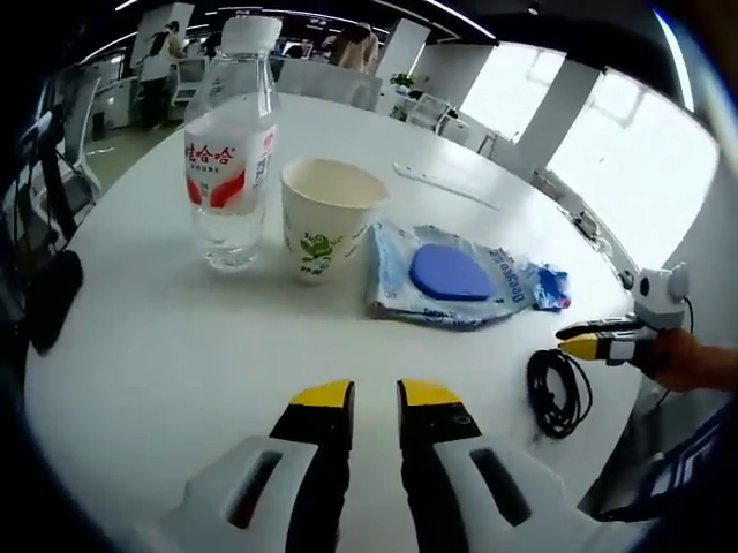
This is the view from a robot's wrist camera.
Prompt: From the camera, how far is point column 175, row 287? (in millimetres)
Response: 138 millimetres or so.

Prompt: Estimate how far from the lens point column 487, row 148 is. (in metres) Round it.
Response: Somewhere near 2.76 metres.

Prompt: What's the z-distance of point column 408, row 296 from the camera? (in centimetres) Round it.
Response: It's roughly 20 centimetres from the lens.

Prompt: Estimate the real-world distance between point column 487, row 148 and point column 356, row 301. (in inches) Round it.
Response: The distance is about 136 inches.

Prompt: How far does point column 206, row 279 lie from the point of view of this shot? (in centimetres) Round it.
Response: It's 15 centimetres away.

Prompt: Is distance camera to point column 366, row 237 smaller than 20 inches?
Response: Yes.

